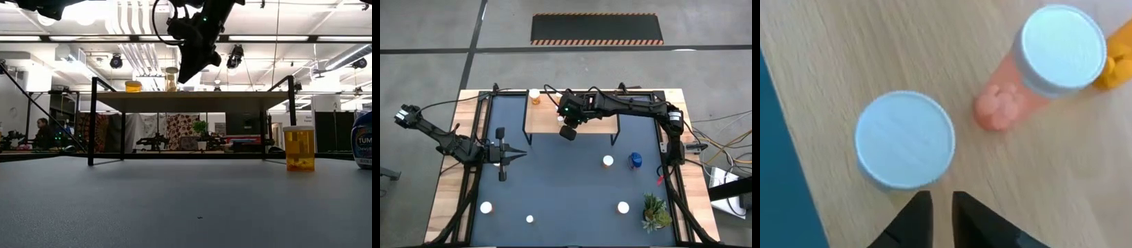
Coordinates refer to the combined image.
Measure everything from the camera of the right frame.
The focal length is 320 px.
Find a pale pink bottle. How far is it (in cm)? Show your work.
Location: (1059, 48)
Edge pixels: (1008, 53), (1069, 93)
Apparent size = √((1069 − 1008)² + (93 − 53)²) = 73 px
Actual size ≈ 2.2 cm
Depth = focal length × actual size / apparent size = 320 × 2.2 / 73 = 9.6 cm
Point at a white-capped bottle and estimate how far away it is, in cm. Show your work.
Location: (904, 140)
Edge pixels: (855, 140), (954, 140)
Apparent size = 954 − 855 = 99 px
Actual size ≈ 2.6 cm
Depth = focal length × actual size / apparent size = 320 × 2.6 / 99 = 8.4 cm
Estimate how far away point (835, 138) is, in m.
0.14
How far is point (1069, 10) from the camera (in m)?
0.09
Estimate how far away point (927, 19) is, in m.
0.16
